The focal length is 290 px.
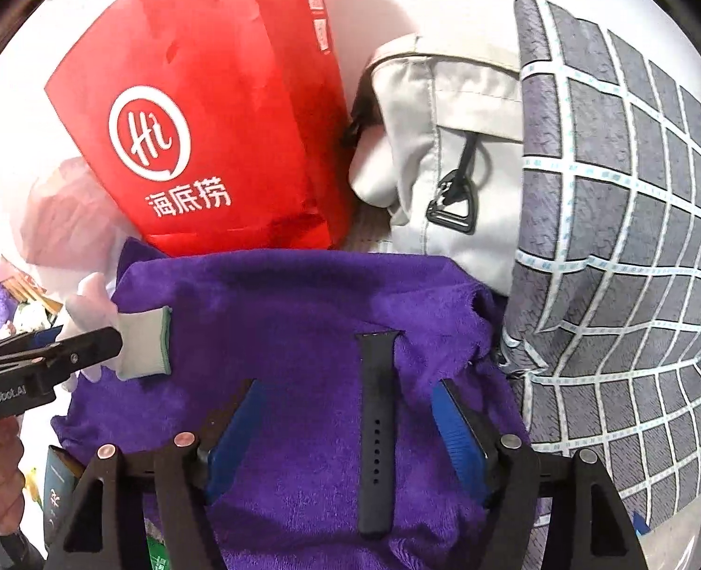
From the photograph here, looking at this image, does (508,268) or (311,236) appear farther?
(311,236)

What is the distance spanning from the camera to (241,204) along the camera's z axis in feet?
0.659

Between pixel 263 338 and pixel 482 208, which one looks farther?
pixel 263 338

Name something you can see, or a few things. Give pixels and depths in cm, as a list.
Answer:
- purple towel (294, 307): 22.3 cm
- black watch strap (375, 434): 15.7 cm

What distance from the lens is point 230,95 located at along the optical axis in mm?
133

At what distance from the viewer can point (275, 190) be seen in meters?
0.188

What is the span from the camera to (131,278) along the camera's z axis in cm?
24.6

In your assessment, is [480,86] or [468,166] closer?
[480,86]

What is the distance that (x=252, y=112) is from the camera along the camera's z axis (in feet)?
0.467

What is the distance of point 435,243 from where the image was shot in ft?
0.614

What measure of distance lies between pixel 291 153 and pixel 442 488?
0.207 m

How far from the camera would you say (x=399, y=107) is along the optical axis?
0.149 meters

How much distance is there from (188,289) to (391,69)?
24.2cm

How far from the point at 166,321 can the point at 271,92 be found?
0.660 feet

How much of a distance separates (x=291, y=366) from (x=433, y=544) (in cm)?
14.7

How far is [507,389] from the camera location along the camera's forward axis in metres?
0.132

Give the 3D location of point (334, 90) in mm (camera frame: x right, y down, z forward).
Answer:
(-12, -158, 195)

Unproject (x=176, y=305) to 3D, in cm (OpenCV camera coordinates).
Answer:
(-16.5, 1.6, 23.8)
